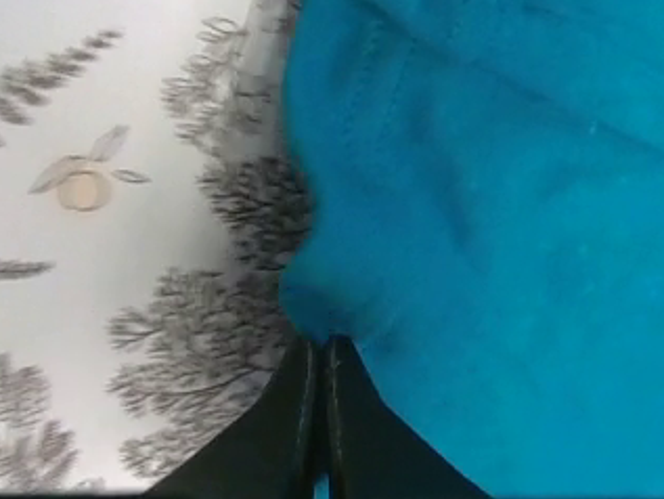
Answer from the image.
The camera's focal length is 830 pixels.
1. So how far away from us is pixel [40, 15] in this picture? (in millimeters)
Its depth is about 135 mm.
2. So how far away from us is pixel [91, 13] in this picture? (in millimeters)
Its depth is about 136 mm.
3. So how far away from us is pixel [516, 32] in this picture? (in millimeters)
Its depth is about 145 mm.
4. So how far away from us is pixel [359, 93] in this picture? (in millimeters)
Its depth is about 145 mm.
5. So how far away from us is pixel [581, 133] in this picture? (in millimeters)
Its depth is about 151 mm.
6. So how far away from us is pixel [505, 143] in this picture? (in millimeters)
Its depth is about 150 mm.
